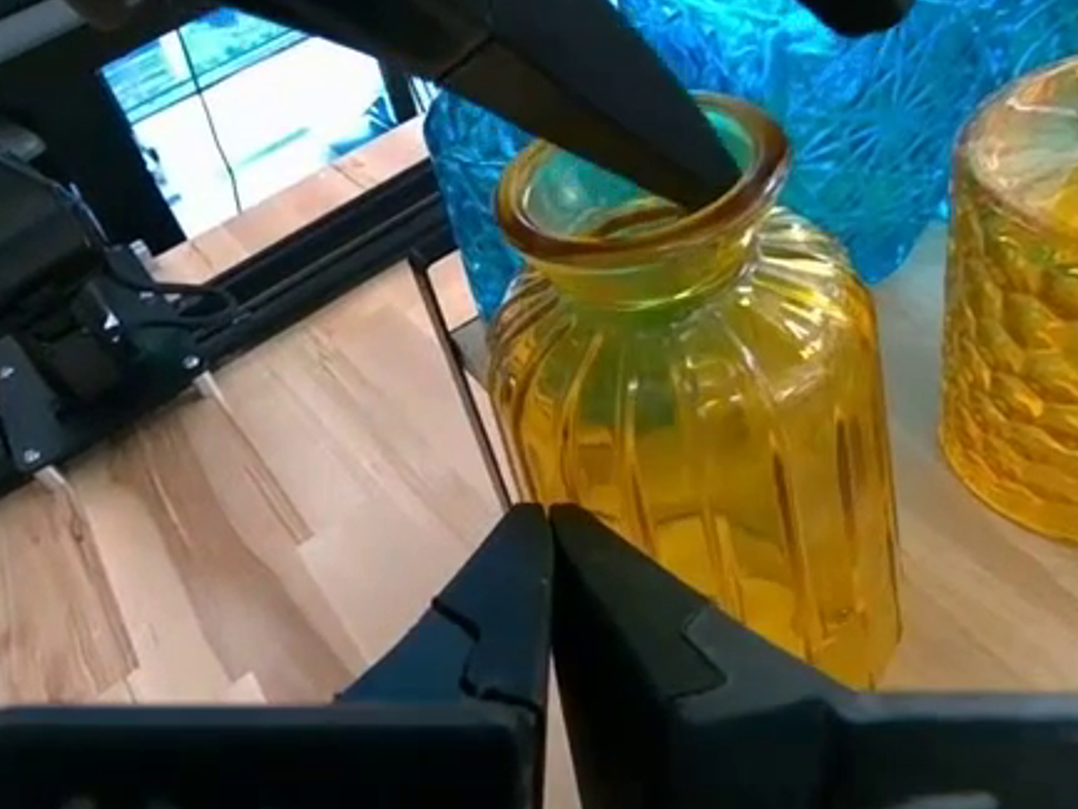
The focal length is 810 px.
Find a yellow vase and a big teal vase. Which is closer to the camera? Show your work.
Yellow vase: pixel (688, 387), depth ≈ 10.2 cm
Big teal vase: pixel (870, 98), depth ≈ 17.4 cm
Depths: 10.2 < 17.4
Closer: yellow vase
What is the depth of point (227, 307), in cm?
53.6
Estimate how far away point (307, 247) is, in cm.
58.5
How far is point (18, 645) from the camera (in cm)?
40.7
